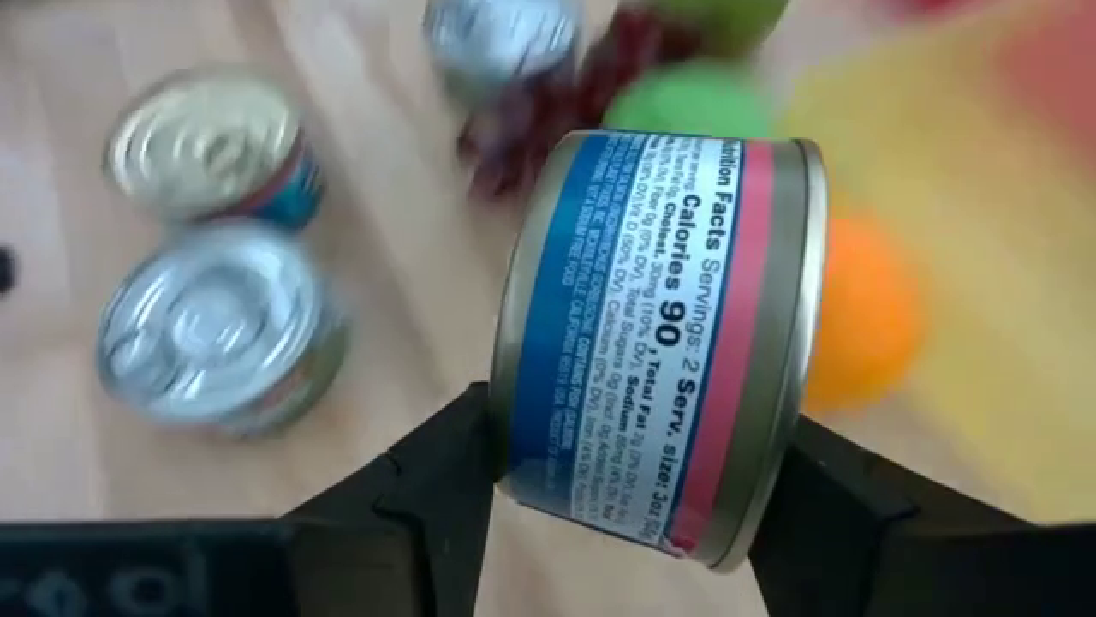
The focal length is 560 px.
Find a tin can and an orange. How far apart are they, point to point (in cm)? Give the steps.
Tin can: at (663, 283), depth: about 7.6 cm
Orange: at (869, 336), depth: about 18.1 cm
Offset in the image plane: about 9.0 cm
Depth offset = 18.1 - 7.6 = 10.5 cm
Distance = sqrt(offset in the image plane^2 + depth offset^2) = sqrt(9.0^2 + 10.5^2) = 13.8 cm
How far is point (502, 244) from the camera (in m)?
0.273
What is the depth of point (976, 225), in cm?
28.2
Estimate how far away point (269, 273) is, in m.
0.223
